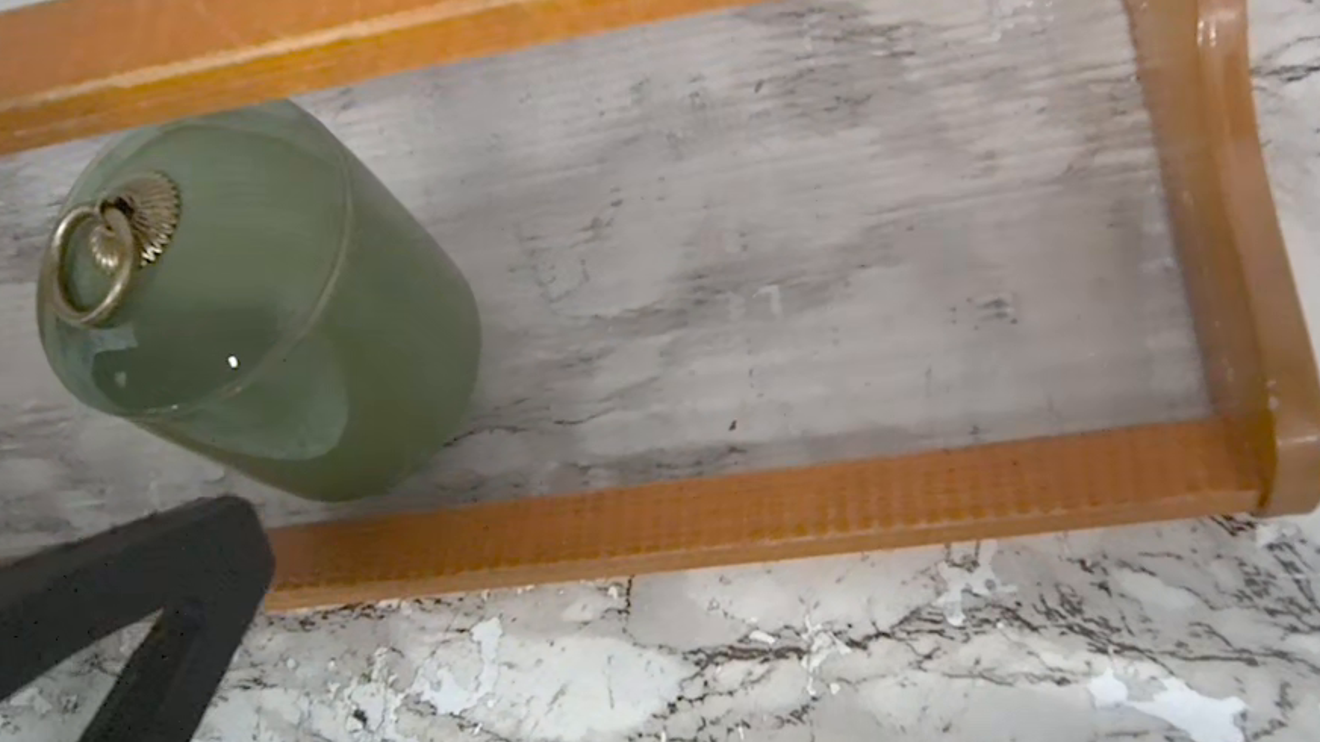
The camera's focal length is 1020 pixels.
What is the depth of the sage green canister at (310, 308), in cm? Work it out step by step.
Actual size ~ 9.6 cm
Opposite edges: (69, 201), (474, 381)
Size in the image = sqrt((474 - 69)**2 + (381 - 201)**2) = 443 px
Distance from the camera = focal length * actual size / size in the image = 1020 * 9.6 / 443 = 22.1 cm
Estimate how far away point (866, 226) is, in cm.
28.3
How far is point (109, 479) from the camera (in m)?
0.311
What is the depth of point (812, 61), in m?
0.302
